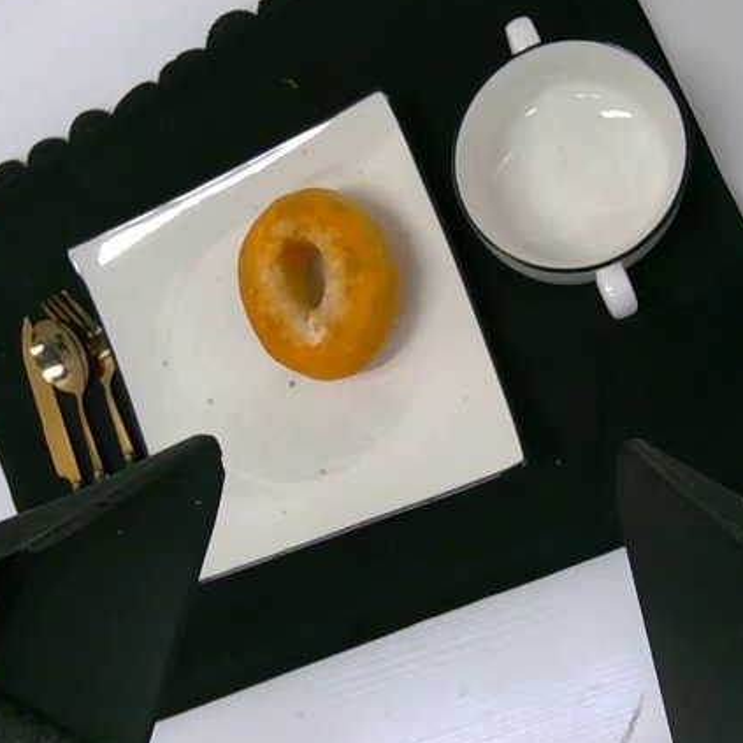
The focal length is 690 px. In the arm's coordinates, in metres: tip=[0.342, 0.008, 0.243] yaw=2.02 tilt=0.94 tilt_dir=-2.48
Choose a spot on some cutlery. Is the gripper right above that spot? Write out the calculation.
Cutlery: pixel (58, 441)
Where the gripper would land: (547, 419)
Gap right in the image ≈ -0.304 m
Gap up in the image ≈ -0.019 m
Image right, in the arm's axes = (cos(yaw), sin(yaw)) = (cos(2.02), sin(2.02)) = (-0.434, 0.901)
Image up, in the arm's axes = (-sin(yaw), cos(yaw)) = (-0.901, -0.434)
Move = gap right * image right + gap up * image up = -0.304 * (-0.434, 0.901) + (-0.019) * (-0.901, -0.434) = (0.149, -0.266) m
Goal = tip + move = (0.342, 0.008) + (0.149, -0.266) = (0.491, -0.258) m
Length of the move = sqrt(0.149^2 + (-0.266)^2) = 0.305 m
Lined up (within 0.02 m)? 0.305 >= 0.02, so no
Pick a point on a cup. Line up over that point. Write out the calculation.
Cup: pixel (573, 151)
Where the gripper would land: (547, 419)
Gap right in the image ≈ 0.016 m
Gap up in the image ≈ 0.134 m
Image right, in the arm's axes = (cos(yaw), sin(yaw)) = (cos(2.02), sin(2.02)) = (-0.434, 0.901)
Image up, in the arm's axes = (-sin(yaw), cos(yaw)) = (-0.901, -0.434)
Move = gap right * image right + gap up * image up = 0.016 * (-0.434, 0.901) + 0.134 * (-0.901, -0.434) = (-0.128, -0.044) m
Goal = tip + move = (0.342, 0.008) + (-0.128, -0.044) = (0.214, -0.036) m
Length of the move = sqrt((-0.128)^2 + (-0.044)^2) = 0.135 m
Lined up before moving (within 0.02 m)? 0.135 >= 0.02, so no
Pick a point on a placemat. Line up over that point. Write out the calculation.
Placemat: pixel (714, 378)
Where the gripper would land: (547, 419)
Gap right in the image ≈ 0.081 m
Gap up in the image ≈ 0.021 m
Image right, in the arm's axes = (cos(yaw), sin(yaw)) = (cos(2.02), sin(2.02)) = (-0.434, 0.901)
Image up, in the arm's axes = (-sin(yaw), cos(yaw)) = (-0.901, -0.434)
Move = gap right * image right + gap up * image up = 0.081 * (-0.434, 0.901) + 0.021 * (-0.901, -0.434) = (-0.054, 0.064) m
Goal = tip + move = (0.342, 0.008) + (-0.054, 0.064) = (0.288, 0.072) m
Length of the move = sqrt((-0.054)^2 + 0.064^2) = 0.084 m
Lined up before moving (within 0.02 m)? 0.084 >= 0.02, so no
